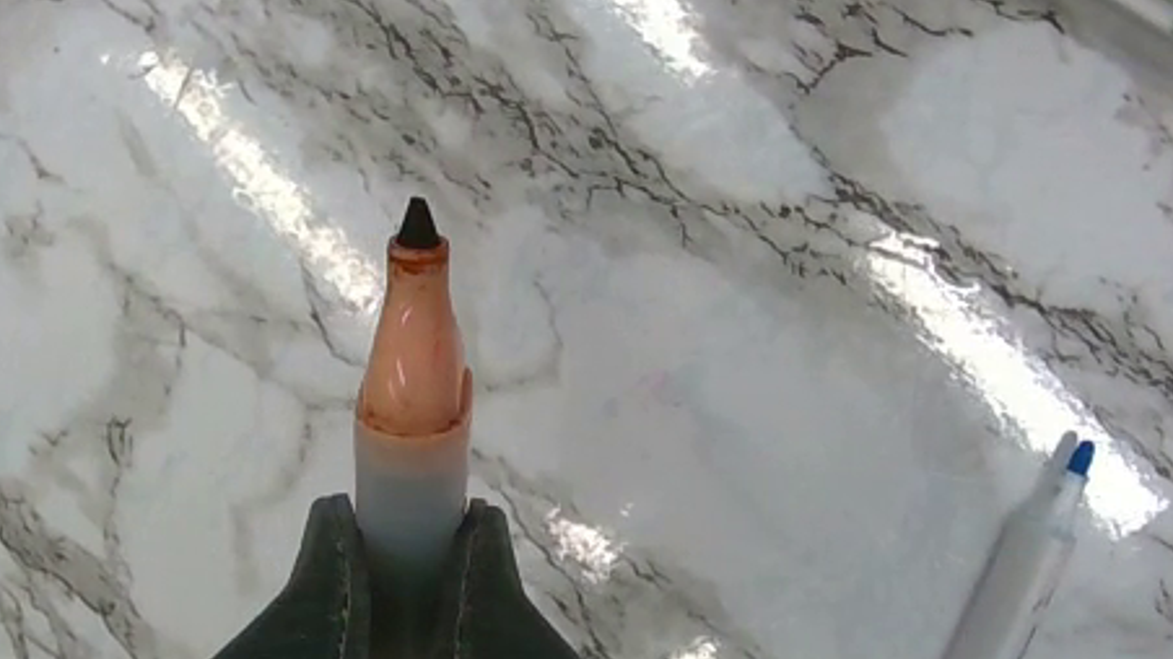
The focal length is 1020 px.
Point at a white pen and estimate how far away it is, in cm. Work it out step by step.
Position in the image: (1018, 582)
Edge pixels: (983, 575), (1044, 604)
Size in the image = sqrt((1044 - 983)^2 + (604 - 575)^2) = 68 px
Physical size: about 1.4 cm
Distance from the camera = focal length * physical size / size in the image = 1020 * 1.4 / 68 = 21.0 cm
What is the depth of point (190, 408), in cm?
27.0
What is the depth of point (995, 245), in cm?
21.3
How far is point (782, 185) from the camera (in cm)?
22.2
